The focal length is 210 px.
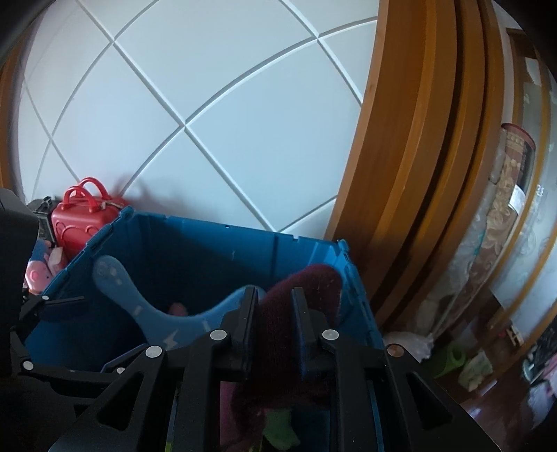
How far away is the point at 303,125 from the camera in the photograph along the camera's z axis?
1.519 ft

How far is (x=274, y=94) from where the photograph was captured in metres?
0.42

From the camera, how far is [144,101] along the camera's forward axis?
388 mm

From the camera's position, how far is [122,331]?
263mm

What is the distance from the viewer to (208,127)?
1.479 feet

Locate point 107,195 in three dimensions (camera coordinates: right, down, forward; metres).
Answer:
(-0.449, -0.111, 0.439)

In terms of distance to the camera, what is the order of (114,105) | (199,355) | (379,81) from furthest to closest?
(114,105) → (379,81) → (199,355)

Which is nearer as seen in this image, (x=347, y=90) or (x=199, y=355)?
(x=199, y=355)

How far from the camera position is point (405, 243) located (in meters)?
0.53

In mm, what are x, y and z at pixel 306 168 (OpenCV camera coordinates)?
(79, -176, 523)

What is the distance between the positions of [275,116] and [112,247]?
0.43 meters

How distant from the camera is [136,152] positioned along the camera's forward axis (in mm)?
458

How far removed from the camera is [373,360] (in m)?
0.07

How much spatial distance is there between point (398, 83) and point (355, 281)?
42.2cm

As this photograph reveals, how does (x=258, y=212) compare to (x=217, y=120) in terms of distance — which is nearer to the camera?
(x=217, y=120)

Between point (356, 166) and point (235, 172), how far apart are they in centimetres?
29.1

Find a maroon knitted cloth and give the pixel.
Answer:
(303,285)

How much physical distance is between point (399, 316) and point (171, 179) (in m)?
0.91
